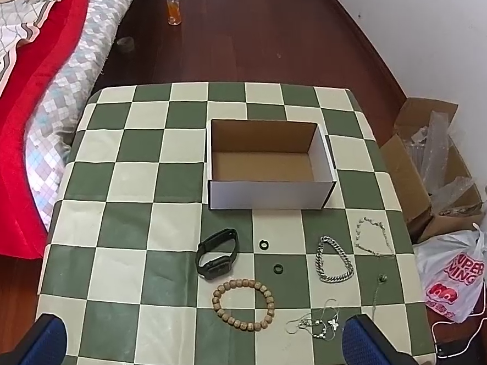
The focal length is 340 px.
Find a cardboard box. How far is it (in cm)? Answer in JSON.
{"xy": [262, 164], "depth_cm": 55.5}
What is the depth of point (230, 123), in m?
0.518
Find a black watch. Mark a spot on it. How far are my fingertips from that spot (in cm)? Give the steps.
Where the fingertips would meet: at (202, 305), depth ≈ 13.1 cm
Black watch: at (220, 265), depth ≈ 43.7 cm
Forward = object depth − fingertip depth = 43.7 − 13.1 = 30.6 cm
Right of the fingertips ≈ 2.3 cm
Down from the fingertips ≈ 2.8 cm
Distance = √(forward² + right² + down²) = √(30.6² + 2.3² + 2.8²) = 30.8 cm
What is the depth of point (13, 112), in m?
0.565
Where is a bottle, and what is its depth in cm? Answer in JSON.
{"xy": [173, 5], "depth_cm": 157.9}
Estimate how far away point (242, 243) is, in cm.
48.2
